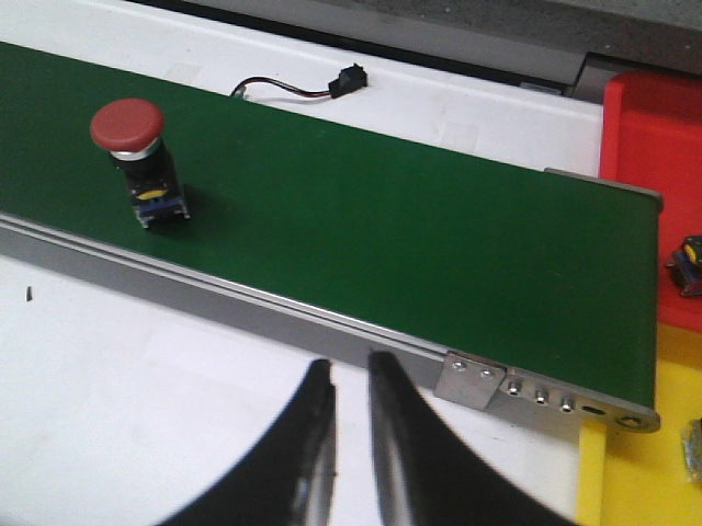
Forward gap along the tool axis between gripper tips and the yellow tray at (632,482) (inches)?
6.2 in.

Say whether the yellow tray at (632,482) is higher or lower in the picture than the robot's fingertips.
Lower.

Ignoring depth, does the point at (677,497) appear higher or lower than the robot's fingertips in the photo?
Lower.

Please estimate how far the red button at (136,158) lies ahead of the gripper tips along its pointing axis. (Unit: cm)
18.9 cm.

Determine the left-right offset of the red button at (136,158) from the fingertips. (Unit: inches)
Left 4.6 in.

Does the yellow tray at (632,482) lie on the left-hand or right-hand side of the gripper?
Right.

